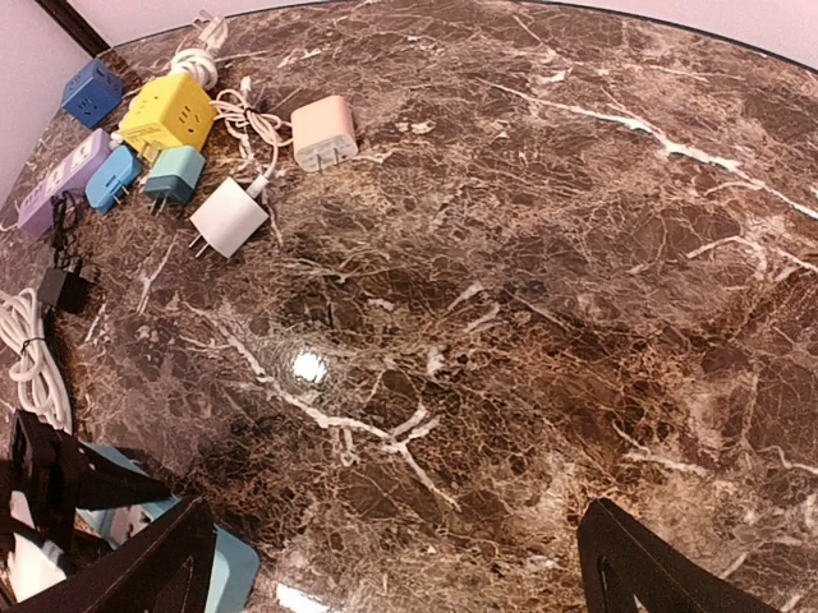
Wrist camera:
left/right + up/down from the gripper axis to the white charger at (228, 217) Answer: Left 114 mm / up 24 mm.
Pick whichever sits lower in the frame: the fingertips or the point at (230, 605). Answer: The point at (230, 605).
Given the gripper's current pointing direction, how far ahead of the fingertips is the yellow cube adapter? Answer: 277 mm.
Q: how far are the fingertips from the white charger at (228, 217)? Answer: 240 mm.
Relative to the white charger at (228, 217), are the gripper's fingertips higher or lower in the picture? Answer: Lower.
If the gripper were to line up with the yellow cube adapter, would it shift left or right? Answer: Left.
